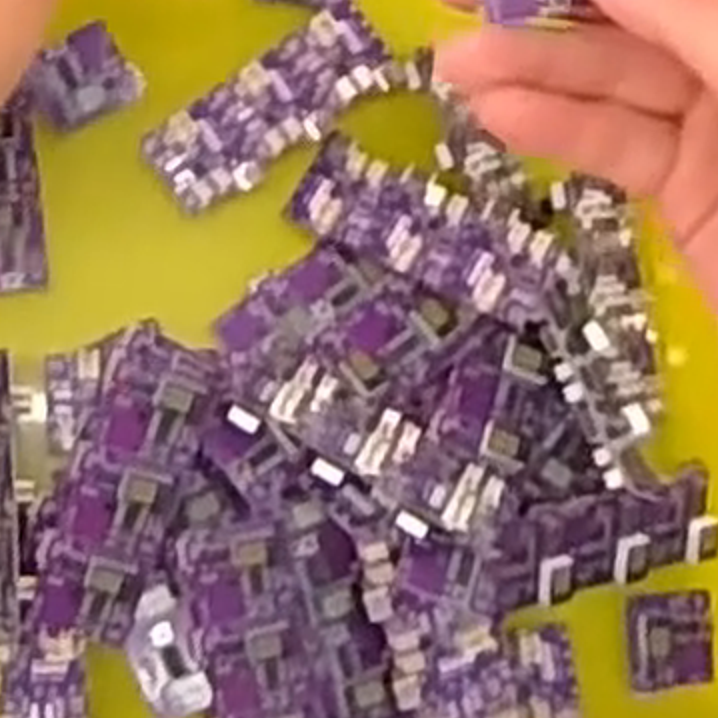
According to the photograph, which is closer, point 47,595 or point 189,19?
point 47,595

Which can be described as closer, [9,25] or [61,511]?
[9,25]

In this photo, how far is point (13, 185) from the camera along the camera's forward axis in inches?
17.31

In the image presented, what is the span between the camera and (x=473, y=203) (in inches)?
17.73

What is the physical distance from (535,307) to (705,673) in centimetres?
12.2

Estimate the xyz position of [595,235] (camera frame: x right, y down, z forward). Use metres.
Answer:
(0.069, -0.037, 0.471)

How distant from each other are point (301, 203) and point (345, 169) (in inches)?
0.64

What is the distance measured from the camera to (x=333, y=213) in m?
0.452

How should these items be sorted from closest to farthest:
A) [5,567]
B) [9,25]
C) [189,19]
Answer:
[9,25], [5,567], [189,19]

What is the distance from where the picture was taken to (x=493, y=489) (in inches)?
16.52

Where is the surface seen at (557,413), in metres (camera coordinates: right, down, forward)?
(0.056, 0.015, 0.451)

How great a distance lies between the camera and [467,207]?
0.450 m

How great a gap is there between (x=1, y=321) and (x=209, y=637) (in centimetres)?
10.7

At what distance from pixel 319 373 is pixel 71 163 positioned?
0.097 metres

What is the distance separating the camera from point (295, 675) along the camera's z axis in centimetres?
43.2

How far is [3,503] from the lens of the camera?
16.36 inches

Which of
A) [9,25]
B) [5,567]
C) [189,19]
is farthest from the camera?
[189,19]

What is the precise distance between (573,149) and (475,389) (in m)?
0.098

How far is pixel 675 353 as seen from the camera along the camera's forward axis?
48.8 centimetres

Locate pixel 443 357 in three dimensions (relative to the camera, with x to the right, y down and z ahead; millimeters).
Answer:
(23, -1, 440)

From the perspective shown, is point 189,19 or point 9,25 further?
point 189,19

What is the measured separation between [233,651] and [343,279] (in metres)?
0.113

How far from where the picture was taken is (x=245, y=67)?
454mm
